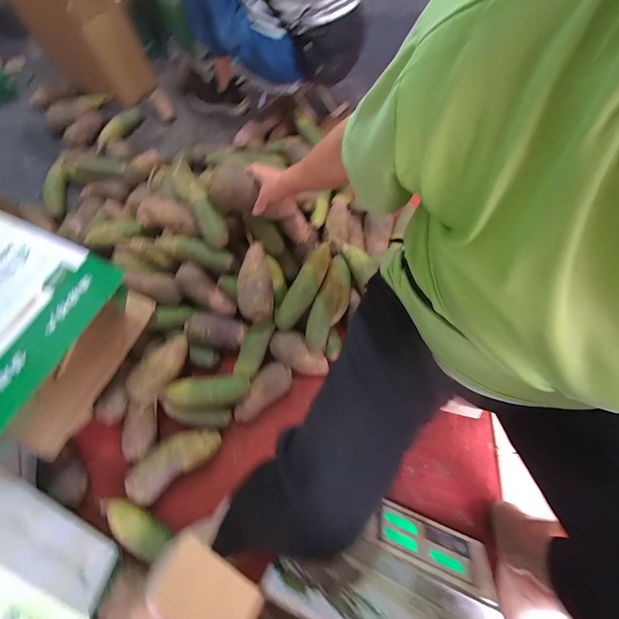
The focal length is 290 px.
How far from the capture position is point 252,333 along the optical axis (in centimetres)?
67.2

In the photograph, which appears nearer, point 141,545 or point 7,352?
point 7,352

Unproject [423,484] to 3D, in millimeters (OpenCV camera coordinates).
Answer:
(241, 370, 618)

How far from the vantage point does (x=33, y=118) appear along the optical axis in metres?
1.209

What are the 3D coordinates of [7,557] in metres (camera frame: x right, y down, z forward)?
(-0.443, 0.364, 0.429)

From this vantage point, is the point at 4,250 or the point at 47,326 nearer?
the point at 47,326

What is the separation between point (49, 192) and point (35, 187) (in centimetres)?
50.7

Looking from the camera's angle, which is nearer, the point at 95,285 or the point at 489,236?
the point at 489,236

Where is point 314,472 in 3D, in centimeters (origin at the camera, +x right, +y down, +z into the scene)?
(0.6, 17.5, 31.4)

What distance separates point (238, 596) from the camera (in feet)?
0.902

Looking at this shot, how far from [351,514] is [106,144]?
1400mm

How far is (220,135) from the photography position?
1125mm

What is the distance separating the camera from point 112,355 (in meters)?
0.641

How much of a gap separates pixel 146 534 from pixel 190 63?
1.497 meters

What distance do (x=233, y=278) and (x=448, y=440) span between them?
61.6 cm

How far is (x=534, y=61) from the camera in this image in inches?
6.07

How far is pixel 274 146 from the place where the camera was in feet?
3.277

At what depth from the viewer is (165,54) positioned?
50.49 inches

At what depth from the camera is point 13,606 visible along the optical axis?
0.413 meters

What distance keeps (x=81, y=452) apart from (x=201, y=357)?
1.047 ft

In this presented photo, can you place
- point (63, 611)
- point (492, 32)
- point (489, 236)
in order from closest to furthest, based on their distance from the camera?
point (492, 32), point (489, 236), point (63, 611)

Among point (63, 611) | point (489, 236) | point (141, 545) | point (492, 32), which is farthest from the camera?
point (141, 545)

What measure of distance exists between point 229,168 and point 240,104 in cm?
69.1
